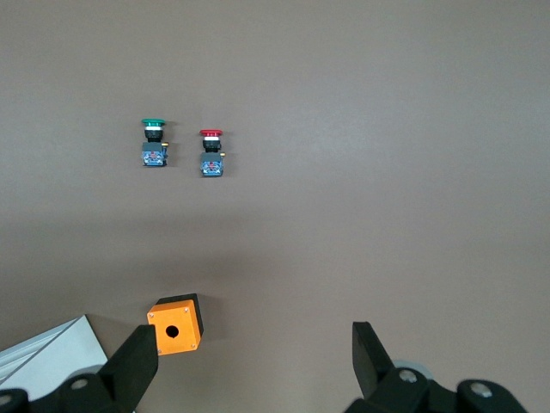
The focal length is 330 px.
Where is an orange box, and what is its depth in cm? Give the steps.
Pixel: (174, 316)
Edges: (170, 296), (181, 351)
Apparent span = sqrt((181 - 170)**2 + (351 - 296)**2) = 56 px
True span ~ 9.8 cm
Depth = focal length * true span / apparent span = 330 * 9.8 / 56 = 57.8 cm
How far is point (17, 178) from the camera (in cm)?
58.1
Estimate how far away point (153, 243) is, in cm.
60.3
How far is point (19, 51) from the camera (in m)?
0.555
